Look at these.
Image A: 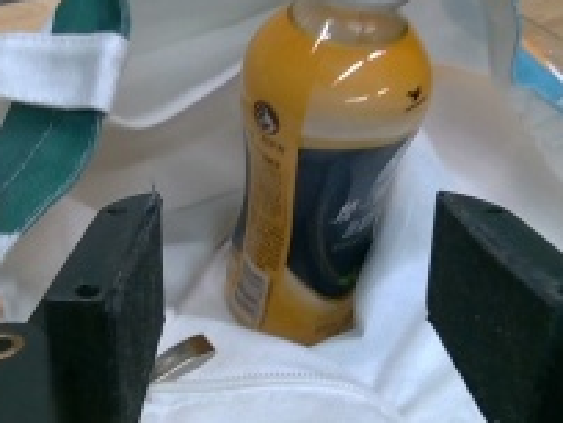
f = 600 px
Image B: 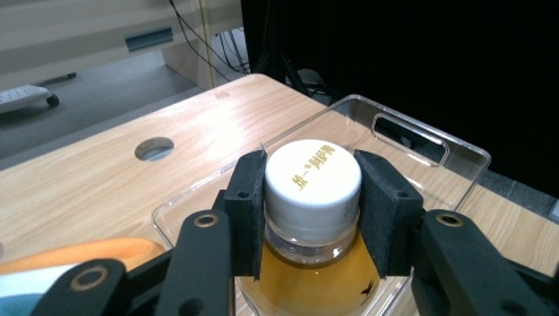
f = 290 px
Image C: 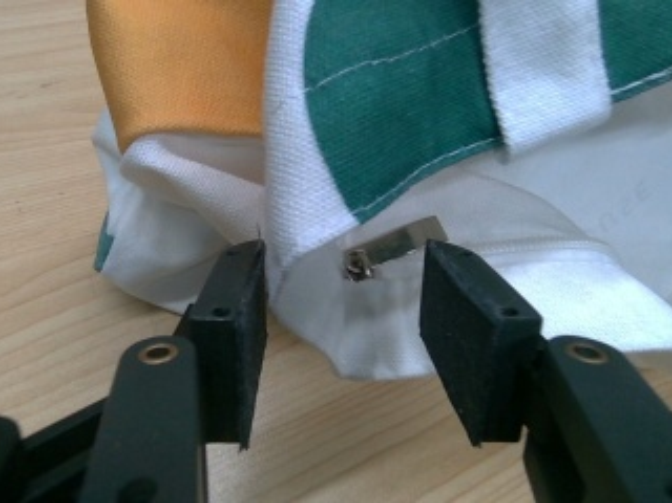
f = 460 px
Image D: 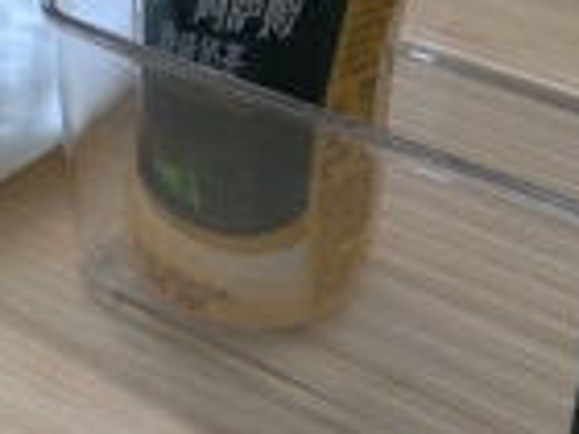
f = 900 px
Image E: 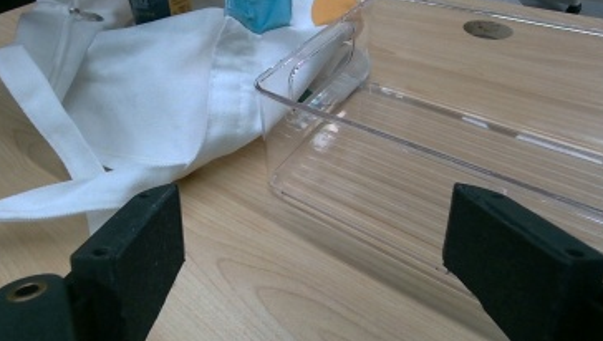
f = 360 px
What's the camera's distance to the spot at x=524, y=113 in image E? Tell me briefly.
Around 296 millimeters.

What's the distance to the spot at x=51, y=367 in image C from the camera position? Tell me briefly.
Its depth is about 159 millimeters.

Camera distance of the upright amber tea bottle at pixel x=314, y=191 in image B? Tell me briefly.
It's 76 millimeters away.

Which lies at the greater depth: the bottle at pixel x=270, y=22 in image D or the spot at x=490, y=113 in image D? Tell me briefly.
The spot at x=490, y=113 in image D is the more distant one.

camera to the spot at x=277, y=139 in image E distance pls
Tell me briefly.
Roughly 210 millimeters.

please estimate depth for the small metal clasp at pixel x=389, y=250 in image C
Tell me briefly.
It's roughly 131 millimeters from the lens.

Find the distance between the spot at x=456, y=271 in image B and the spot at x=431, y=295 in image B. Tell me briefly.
roughly 14 millimeters

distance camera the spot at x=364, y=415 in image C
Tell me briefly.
The spot at x=364, y=415 in image C sits about 166 millimeters away.

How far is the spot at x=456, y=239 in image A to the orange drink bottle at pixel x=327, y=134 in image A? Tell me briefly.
Approximately 87 millimeters.

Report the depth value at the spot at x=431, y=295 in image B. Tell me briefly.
61 millimeters.

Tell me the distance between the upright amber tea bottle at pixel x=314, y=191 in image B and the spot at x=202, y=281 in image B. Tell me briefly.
Approximately 37 millimeters.

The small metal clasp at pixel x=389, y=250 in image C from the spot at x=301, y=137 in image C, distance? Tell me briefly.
It comes to 56 millimeters.

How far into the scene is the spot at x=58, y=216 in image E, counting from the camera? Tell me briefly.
Depth: 194 millimeters.

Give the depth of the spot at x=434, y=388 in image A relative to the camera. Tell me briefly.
Around 225 millimeters.

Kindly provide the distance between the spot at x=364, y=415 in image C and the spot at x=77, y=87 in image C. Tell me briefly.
244 millimeters or so.

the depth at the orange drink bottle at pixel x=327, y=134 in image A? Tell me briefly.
Roughly 177 millimeters.

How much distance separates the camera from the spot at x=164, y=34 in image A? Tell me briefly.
Depth: 262 millimeters.

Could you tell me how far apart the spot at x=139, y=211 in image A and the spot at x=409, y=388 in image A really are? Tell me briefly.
Estimated: 157 millimeters.

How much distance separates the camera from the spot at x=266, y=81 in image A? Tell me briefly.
Somewhere near 177 millimeters.

